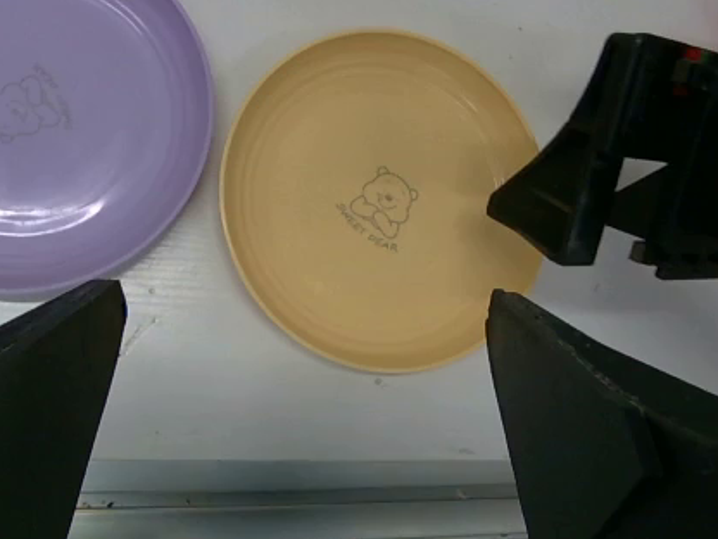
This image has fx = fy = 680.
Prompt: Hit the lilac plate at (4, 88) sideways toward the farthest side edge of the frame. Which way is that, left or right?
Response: Right

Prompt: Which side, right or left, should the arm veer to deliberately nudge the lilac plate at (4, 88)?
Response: Left

